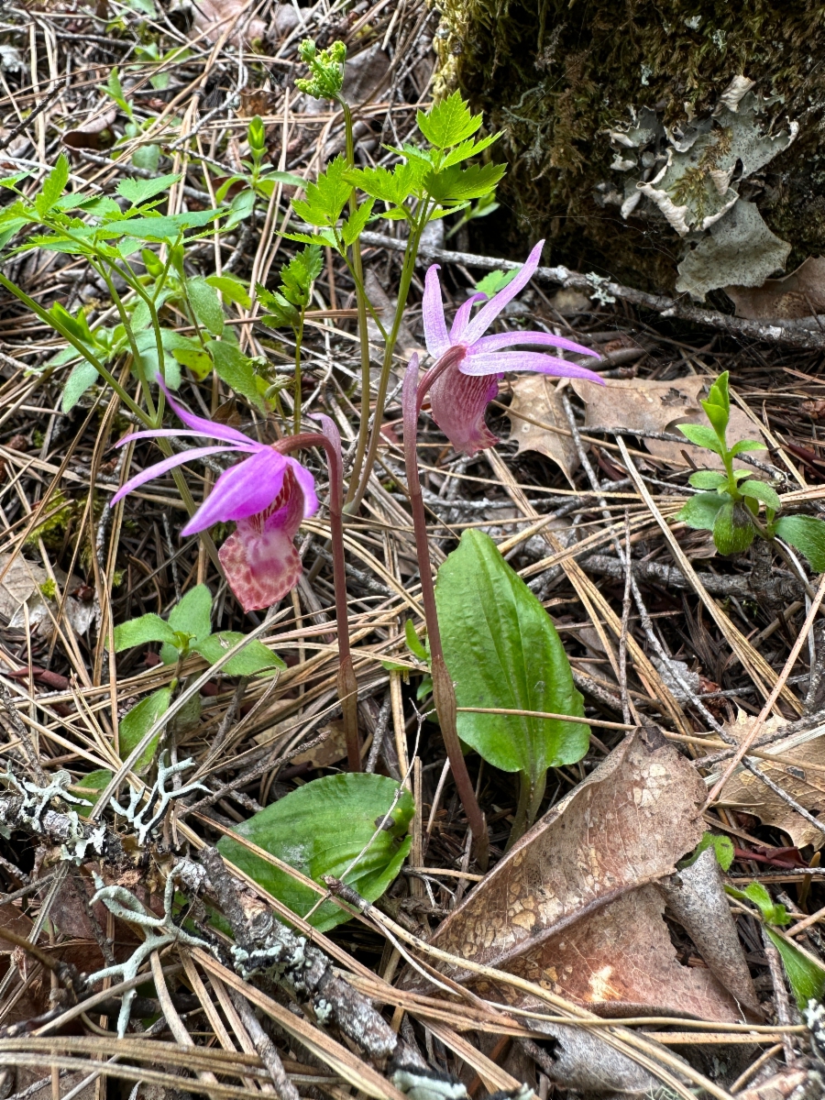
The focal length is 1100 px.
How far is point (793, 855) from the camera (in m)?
0.222
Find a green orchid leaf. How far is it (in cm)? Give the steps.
Location: (506, 664)
Opposite edges: (462, 535), (544, 777)
Size in pixels = √((544 - 462)² + (777 - 535)²) = 256 px
True size ≈ 5.7 cm
Depth = focal length · true size / size in pixels = 1100 · 5.7 / 256 = 24.5 cm
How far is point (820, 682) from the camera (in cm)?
24.0
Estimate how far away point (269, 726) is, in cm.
25.2
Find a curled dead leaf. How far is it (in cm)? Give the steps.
Location: (598, 896)
Opposite edges: (533, 1007), (672, 746)
Size in pixels = √((672 - 533)² + (1007 - 746)²) = 296 px
True size ≈ 5.6 cm
Depth = focal length · true size / size in pixels = 1100 · 5.6 / 296 = 20.8 cm
